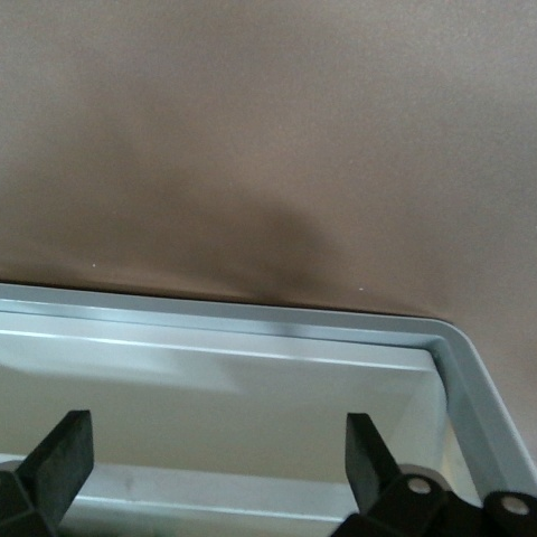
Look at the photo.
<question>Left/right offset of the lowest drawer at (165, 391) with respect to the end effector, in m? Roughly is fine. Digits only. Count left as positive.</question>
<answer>+0.03</answer>
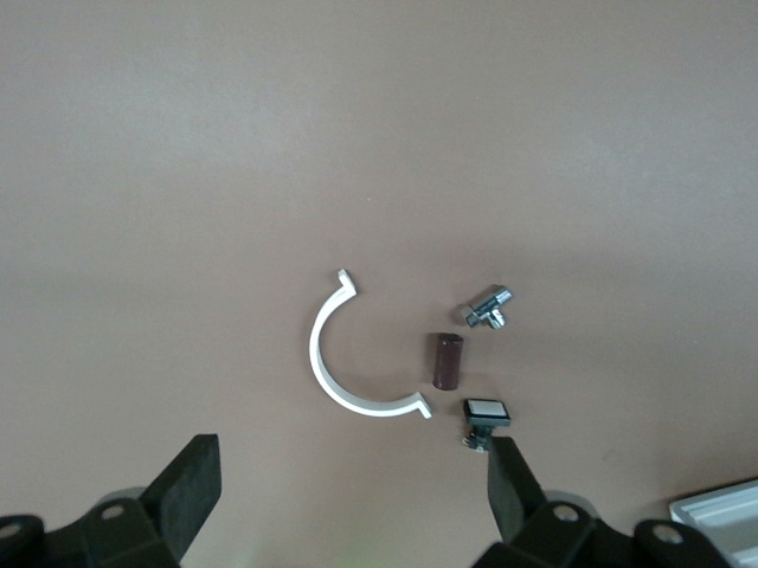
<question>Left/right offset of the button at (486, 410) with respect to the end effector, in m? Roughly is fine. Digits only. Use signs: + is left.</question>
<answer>-0.13</answer>
